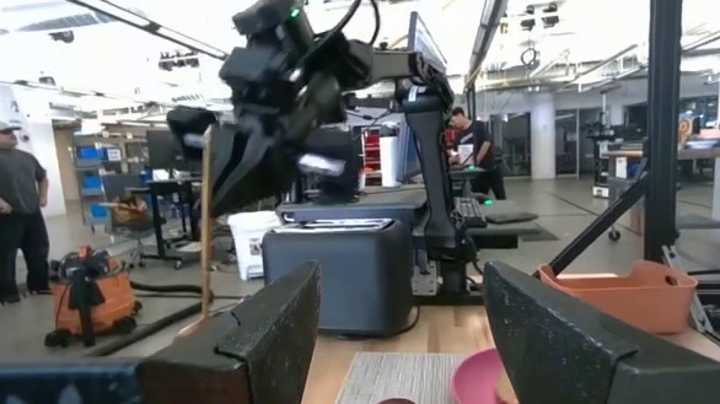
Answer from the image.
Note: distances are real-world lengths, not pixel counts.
| point [498, 367] / point [6, 65] distance | 6.42 m |
| range point [268, 271] to point [122, 294] | 2.76 m |
| point [526, 69] camera distance | 4.93 m |
| point [50, 384] z-depth | 0.04 m |
| point [498, 367]/point [122, 294] farther from lens | Point [122, 294] |
